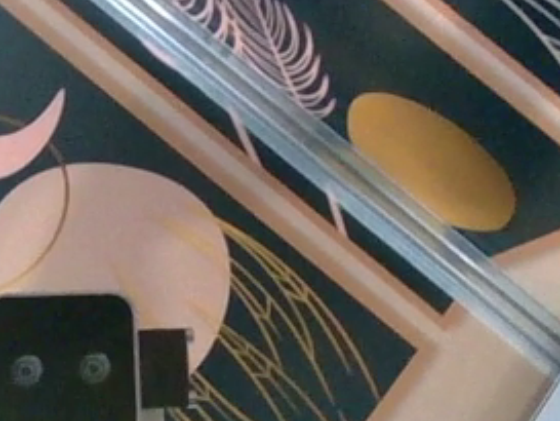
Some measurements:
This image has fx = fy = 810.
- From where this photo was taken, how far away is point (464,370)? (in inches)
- 33.0 in
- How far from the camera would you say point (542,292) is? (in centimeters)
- 82.5 cm
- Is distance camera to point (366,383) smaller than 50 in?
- yes
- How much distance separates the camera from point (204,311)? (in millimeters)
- 795 mm
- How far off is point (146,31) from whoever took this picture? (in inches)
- 33.1 in
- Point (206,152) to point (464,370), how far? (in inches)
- 13.5 in
